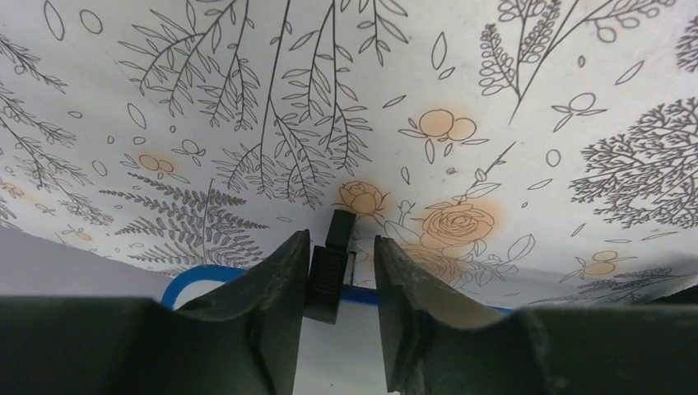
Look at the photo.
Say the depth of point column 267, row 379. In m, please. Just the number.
0.079
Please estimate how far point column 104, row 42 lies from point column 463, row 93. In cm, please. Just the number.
9.9
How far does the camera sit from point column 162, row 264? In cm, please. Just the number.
21.8
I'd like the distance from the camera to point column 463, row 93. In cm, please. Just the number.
9.3
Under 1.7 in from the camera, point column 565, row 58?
No.
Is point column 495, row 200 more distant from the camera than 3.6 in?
Yes.
